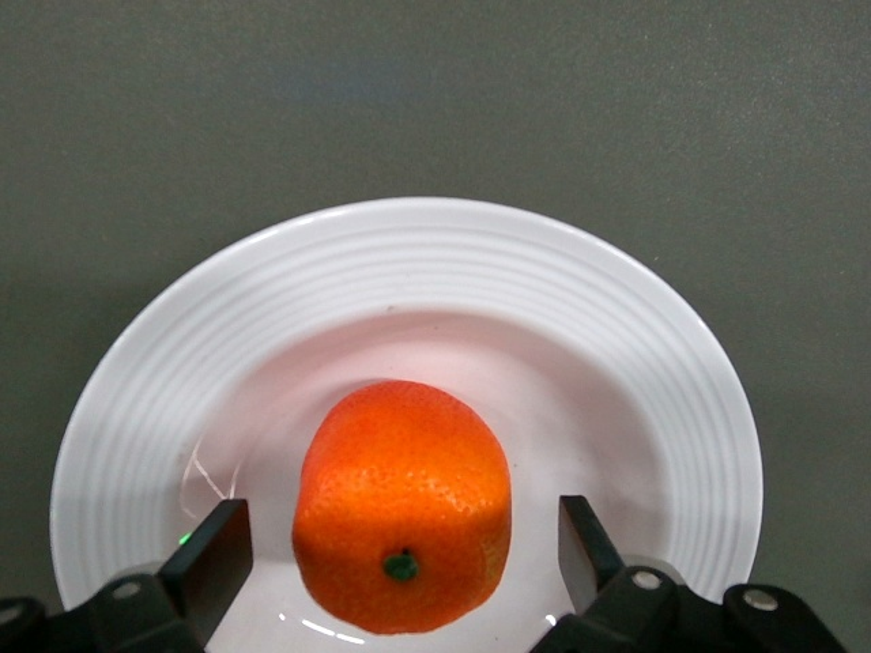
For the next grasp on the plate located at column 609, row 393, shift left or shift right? right
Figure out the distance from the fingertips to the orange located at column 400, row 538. 3.8 centimetres
